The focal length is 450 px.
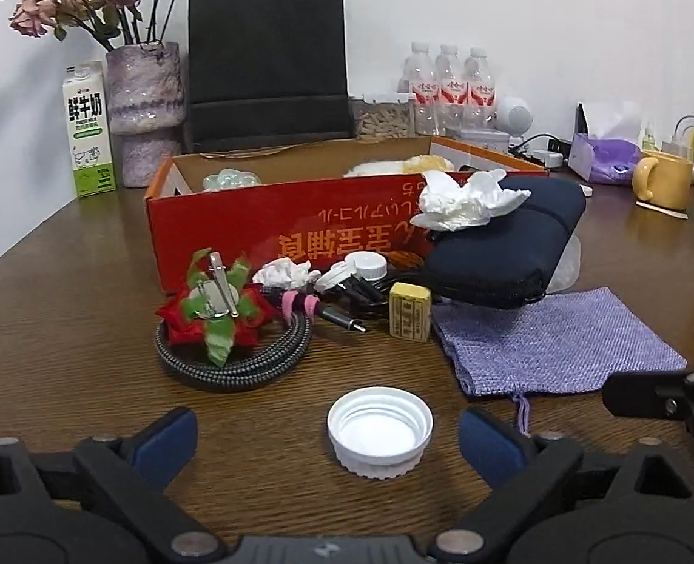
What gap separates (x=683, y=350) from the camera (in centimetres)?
23.6

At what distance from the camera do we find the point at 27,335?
0.872 ft

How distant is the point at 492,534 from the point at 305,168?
510 millimetres

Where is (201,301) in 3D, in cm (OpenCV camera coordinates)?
(-7.7, 1.0, 23.1)

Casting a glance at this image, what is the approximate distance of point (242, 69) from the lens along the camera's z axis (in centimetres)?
66.0

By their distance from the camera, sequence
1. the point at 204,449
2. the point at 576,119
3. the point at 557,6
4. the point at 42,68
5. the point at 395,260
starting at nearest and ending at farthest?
the point at 204,449 → the point at 395,260 → the point at 42,68 → the point at 557,6 → the point at 576,119

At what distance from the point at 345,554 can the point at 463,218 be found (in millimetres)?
208

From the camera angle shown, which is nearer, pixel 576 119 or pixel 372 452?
pixel 372 452

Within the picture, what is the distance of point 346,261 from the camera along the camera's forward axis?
11.73 inches

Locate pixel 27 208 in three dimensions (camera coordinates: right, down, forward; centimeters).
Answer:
(-65.5, -16.0, 75.8)

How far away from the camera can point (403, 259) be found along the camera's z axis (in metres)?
0.337

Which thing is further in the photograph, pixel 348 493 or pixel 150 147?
pixel 150 147

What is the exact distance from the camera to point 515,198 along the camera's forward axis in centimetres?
23.5

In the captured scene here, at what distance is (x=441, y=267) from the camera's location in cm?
23.7

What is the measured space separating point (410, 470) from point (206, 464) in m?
0.085

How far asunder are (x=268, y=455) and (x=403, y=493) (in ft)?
0.193

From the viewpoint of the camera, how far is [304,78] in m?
0.681

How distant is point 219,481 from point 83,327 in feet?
0.592

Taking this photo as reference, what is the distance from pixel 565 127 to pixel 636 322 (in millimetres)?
819

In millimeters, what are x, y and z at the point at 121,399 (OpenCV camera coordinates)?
(-117, 61, 209)

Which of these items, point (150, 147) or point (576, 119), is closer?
point (150, 147)

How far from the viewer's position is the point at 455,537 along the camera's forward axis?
2.35 inches

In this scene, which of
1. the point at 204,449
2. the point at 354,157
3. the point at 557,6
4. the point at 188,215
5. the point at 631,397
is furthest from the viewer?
the point at 557,6
